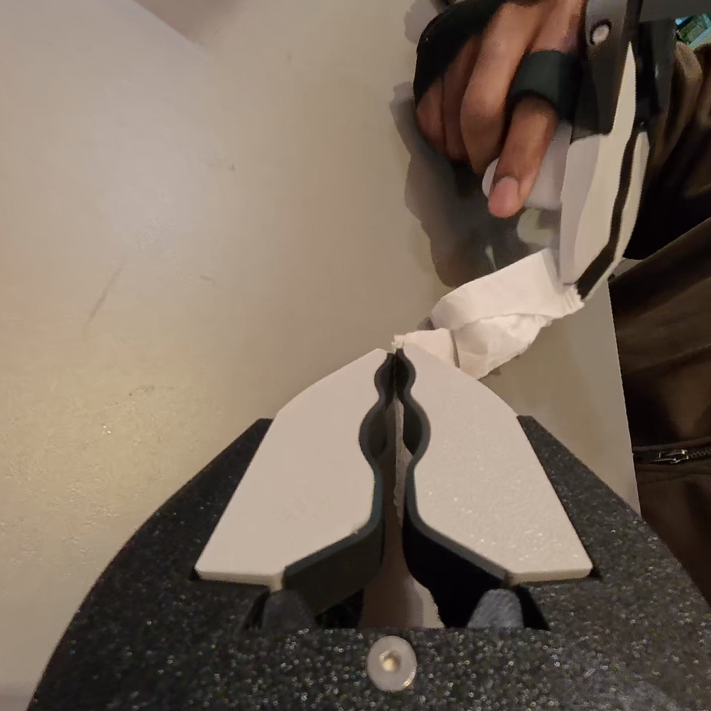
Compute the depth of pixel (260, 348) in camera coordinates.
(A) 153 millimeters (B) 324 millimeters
A
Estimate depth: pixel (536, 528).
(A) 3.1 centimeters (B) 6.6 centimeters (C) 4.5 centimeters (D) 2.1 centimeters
B
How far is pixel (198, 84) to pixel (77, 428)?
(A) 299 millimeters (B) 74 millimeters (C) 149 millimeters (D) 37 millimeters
C
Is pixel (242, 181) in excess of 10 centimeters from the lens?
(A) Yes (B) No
A
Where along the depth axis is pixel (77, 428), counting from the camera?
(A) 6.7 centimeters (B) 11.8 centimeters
B
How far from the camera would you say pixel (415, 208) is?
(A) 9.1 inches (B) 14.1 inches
A
